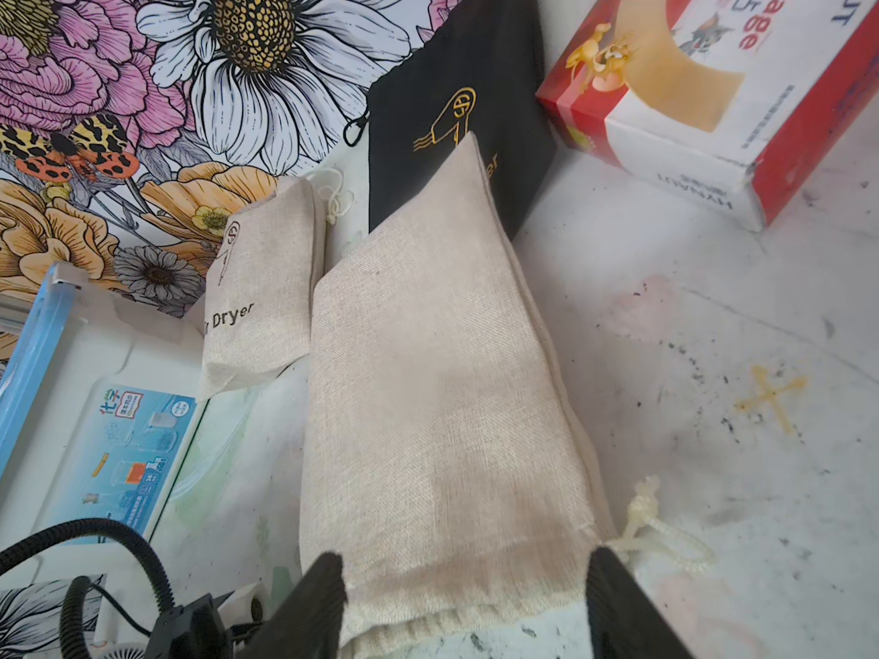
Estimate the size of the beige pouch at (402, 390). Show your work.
True size: about 21.0 cm
Edge pixels: (351, 254), (492, 624)
Size in pixels = sqrt((492 - 351)^2 + (624 - 254)^2) = 396 px
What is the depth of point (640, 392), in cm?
21.1
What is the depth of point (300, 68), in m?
0.493
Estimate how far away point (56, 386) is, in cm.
43.6
